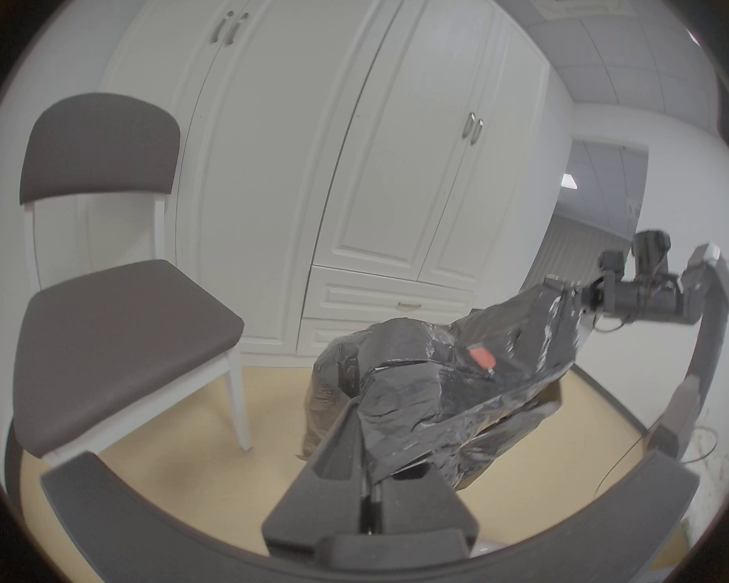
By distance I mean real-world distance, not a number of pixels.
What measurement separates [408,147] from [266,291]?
1.991ft

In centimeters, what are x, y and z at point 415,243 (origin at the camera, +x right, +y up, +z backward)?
(17.8, 16.8, -69.7)

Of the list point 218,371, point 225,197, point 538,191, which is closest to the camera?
point 218,371

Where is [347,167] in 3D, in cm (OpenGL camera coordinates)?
(-4.7, 33.6, -51.0)

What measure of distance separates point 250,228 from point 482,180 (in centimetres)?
81.4

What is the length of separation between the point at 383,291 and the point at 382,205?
11.67 inches

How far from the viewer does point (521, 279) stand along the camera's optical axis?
2093 millimetres

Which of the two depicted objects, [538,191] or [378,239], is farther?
[538,191]

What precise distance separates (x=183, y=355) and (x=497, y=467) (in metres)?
0.97

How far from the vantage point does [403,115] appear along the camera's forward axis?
0.48 metres

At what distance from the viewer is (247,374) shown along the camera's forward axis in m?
0.68

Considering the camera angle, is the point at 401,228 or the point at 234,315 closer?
the point at 234,315

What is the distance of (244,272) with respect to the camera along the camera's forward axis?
0.55 metres

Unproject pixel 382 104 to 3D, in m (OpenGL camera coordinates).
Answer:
(0.046, 0.516, -0.448)

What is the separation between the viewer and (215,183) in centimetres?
41.5

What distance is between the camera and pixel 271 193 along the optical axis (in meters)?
0.48

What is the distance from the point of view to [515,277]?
204.9 centimetres

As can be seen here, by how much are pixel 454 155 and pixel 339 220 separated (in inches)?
17.76

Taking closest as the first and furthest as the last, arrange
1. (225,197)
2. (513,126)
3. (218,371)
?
(218,371), (225,197), (513,126)

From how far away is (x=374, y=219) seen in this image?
1.997 ft

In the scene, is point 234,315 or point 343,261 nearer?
point 234,315

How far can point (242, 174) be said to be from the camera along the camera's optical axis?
43.1 centimetres

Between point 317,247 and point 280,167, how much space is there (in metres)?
0.24
